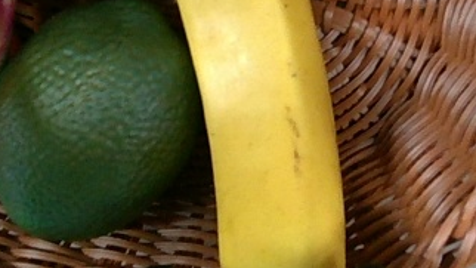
1. If x were measured leftward from the right edge, which of the green fruit at (93, 116) and the image centre would have the higher x, the centre or the object?
the object
2. Relative to the green fruit at (93, 116), is steering to the left a move away from or toward it?
toward
